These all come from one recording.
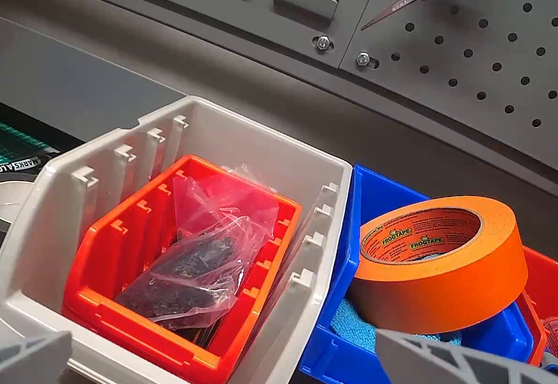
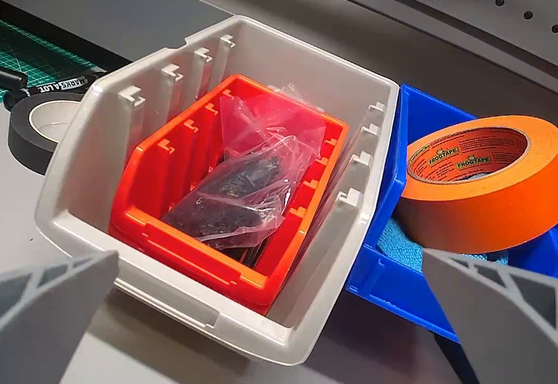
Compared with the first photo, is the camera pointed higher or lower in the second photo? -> Lower.
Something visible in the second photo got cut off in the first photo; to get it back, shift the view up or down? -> Down.
